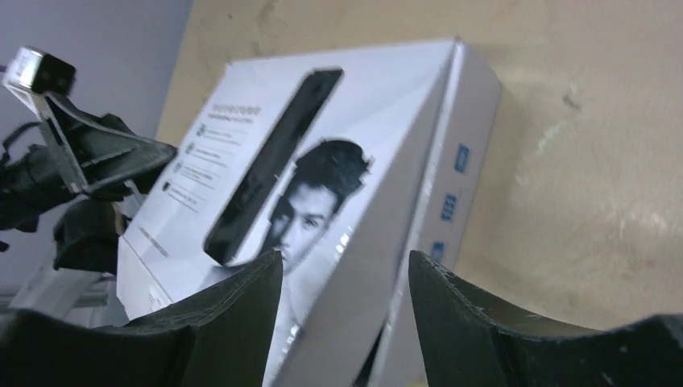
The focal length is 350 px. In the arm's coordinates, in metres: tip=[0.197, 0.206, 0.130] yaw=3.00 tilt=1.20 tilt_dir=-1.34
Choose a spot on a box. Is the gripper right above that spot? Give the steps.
Box: at (323, 169)
Where the gripper would land: (467, 268)
Offset right in the picture: about -0.039 m
Offset up in the picture: about 0.055 m
Picture right, in the arm's axes = (cos(yaw), sin(yaw)) = (cos(3.00), sin(3.00)) = (-0.990, 0.141)
Picture up, in the arm's axes = (-sin(yaw), cos(yaw)) = (-0.141, -0.990)
Move = offset right * picture right + offset up * picture up = -0.039 * (-0.990, 0.141) + 0.055 * (-0.141, -0.990) = (0.031, -0.060) m
New position = tip + move = (0.197, 0.206) + (0.031, -0.060) = (0.228, 0.146) m
Length of the move = sqrt(0.031^2 + (-0.060)^2) = 0.068 m
Lined up (within 0.02 m)? 0.068 >= 0.02, so no
